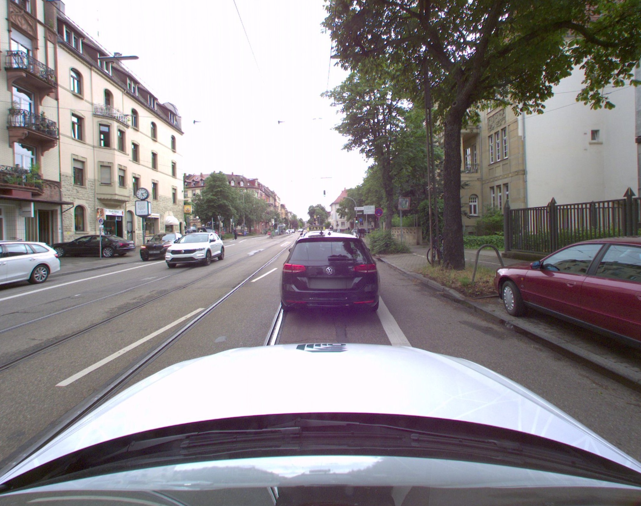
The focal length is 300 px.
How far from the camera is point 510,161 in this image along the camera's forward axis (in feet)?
69.5

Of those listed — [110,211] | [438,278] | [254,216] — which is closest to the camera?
[438,278]

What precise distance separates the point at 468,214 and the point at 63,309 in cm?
2455

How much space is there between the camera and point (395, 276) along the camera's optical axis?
32.9 ft

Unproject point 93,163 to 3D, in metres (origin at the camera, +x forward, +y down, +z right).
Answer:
(24.03, -7.23, -18.56)

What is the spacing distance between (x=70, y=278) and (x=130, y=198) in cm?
2160

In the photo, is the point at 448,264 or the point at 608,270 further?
the point at 448,264

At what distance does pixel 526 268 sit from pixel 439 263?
511 cm

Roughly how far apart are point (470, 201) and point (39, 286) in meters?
31.2

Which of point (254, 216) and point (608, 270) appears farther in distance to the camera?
point (254, 216)

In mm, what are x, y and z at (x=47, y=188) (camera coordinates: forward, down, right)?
(19950, -4332, -18423)

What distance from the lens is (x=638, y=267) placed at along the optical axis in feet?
12.6

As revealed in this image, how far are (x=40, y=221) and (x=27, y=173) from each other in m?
4.31

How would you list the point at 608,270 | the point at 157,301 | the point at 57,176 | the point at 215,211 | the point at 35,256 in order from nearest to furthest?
the point at 608,270, the point at 157,301, the point at 35,256, the point at 57,176, the point at 215,211

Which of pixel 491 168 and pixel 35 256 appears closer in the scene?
pixel 35 256

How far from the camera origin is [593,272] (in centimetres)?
402

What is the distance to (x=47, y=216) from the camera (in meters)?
20.6

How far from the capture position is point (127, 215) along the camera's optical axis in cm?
2939

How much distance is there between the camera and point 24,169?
57.1 ft

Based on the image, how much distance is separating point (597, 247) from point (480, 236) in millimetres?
17012

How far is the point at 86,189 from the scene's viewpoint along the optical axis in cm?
2349

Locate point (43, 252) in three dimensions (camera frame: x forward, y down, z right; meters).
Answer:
(10.41, -0.05, -9.59)

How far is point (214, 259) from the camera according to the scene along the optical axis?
14.7 metres
